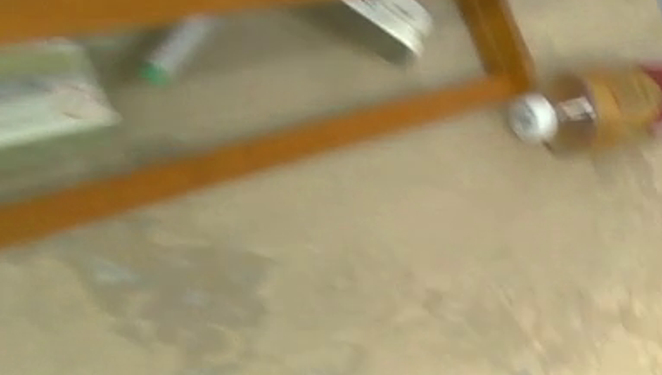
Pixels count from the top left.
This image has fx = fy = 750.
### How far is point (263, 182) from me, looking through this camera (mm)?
483mm

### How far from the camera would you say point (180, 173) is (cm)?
43.8cm

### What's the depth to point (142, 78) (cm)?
46.1cm

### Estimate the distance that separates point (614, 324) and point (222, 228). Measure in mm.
324mm

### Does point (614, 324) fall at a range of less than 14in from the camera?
No

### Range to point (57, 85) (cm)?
39.2cm

